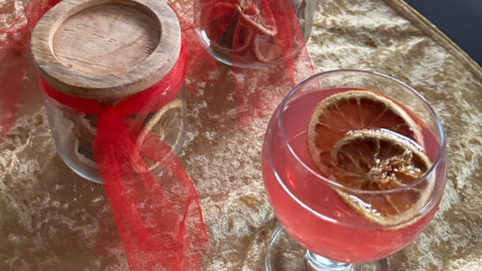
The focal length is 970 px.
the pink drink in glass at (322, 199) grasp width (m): 0.098
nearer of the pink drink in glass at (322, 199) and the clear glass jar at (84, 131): pink drink in glass
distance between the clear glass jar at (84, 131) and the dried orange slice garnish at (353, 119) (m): 0.182
